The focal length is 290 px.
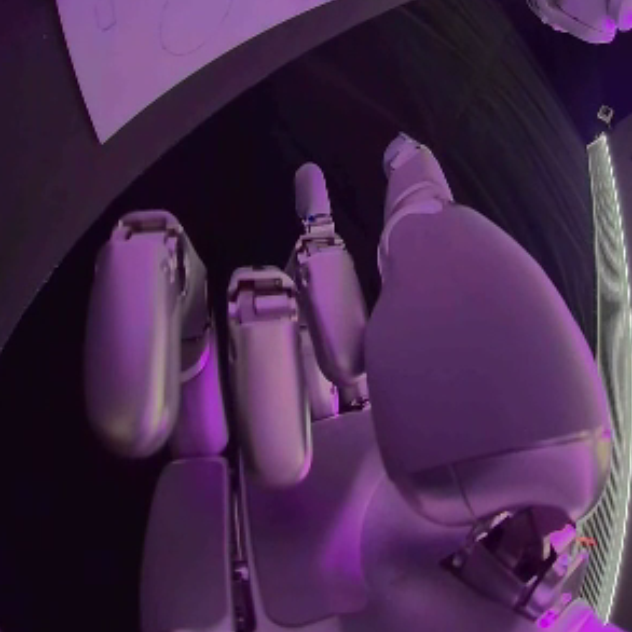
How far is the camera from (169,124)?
24.4 cm

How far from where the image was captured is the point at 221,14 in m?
0.173

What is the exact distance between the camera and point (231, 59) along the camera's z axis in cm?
24.6

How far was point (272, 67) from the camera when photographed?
0.321m

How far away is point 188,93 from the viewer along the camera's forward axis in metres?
0.235

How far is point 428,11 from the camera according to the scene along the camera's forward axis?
1059mm

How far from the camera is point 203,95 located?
257 mm

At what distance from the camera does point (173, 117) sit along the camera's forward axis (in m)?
0.243
